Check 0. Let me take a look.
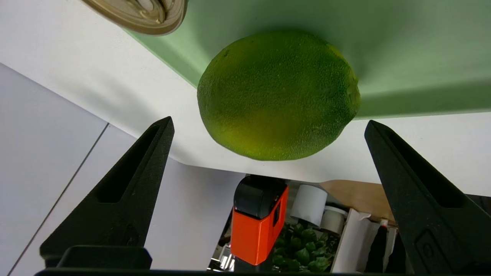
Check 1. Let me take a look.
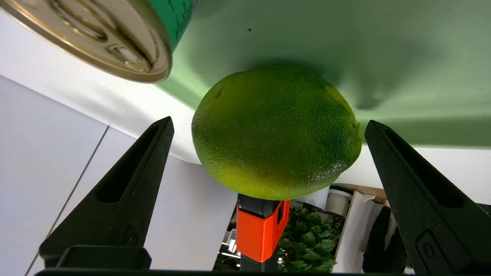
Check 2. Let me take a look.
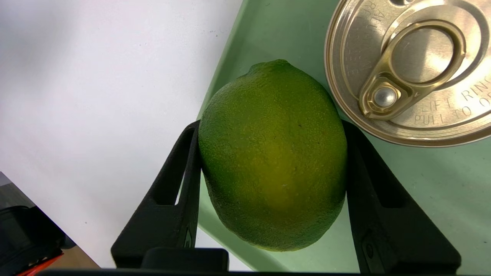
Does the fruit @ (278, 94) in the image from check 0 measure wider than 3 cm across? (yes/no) yes
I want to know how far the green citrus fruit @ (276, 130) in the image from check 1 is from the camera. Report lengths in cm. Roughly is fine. 9
